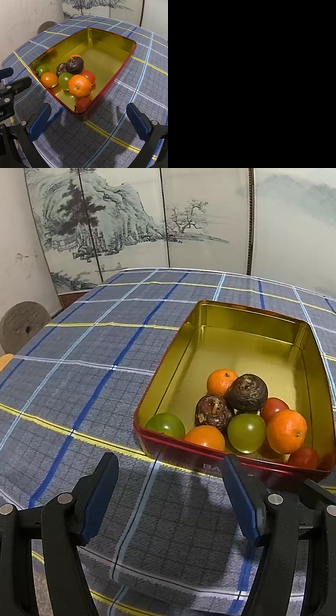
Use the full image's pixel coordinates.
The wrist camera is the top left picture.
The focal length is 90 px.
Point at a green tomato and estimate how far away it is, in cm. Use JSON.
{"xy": [65, 80], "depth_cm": 16.7}
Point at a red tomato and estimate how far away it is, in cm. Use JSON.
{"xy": [83, 104], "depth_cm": 13.9}
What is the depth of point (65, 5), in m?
1.184
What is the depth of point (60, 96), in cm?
18.0
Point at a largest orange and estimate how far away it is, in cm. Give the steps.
Location: (80, 85)
Endpoints: (76, 74), (82, 97)
Size in pixels = √((82 - 76)² + (97 - 74)²) = 24 px
Actual size ≈ 3.9 cm
Depth = focal length · actual size / size in pixels = 90 · 3.9 / 24 = 14.6 cm
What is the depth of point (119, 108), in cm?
15.5
